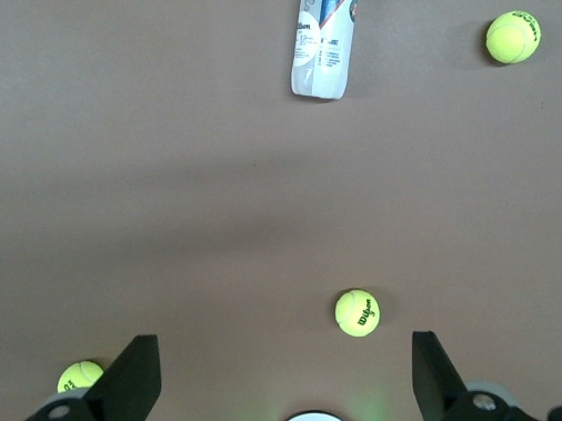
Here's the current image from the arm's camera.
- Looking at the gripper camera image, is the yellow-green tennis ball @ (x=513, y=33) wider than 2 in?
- yes
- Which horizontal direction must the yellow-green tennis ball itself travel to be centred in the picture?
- left
